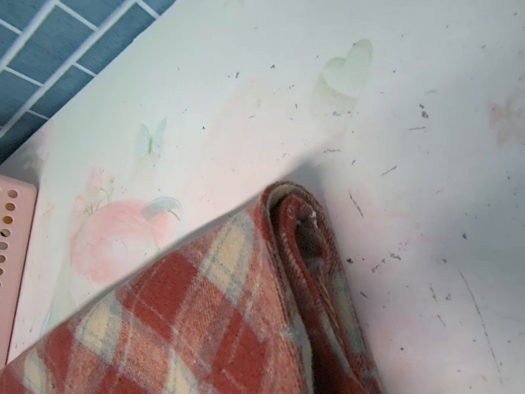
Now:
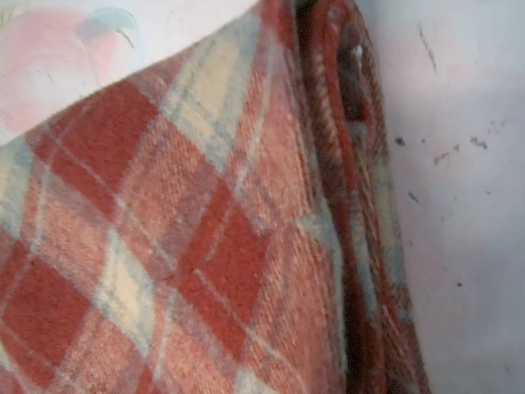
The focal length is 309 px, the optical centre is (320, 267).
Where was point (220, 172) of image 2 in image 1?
[235, 304]
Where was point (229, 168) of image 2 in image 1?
[241, 301]
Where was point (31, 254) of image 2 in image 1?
[119, 373]
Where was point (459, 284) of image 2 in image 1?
[402, 348]
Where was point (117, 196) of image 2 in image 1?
[173, 326]
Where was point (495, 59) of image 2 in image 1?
[394, 207]
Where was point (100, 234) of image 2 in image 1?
[164, 352]
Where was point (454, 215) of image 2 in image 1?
[390, 303]
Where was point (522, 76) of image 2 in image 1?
[411, 215]
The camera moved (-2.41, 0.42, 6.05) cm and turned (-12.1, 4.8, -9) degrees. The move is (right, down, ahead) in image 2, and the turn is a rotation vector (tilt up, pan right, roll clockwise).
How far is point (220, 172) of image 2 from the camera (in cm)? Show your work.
In image 1: (235, 304)
Lens distortion: small, but non-square pixels can throw off triangulation
Depth by eye: about 10.4 cm
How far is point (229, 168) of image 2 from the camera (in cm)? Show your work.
In image 1: (241, 301)
Lens distortion: small, but non-square pixels can throw off triangulation
Depth by eye: about 10.2 cm
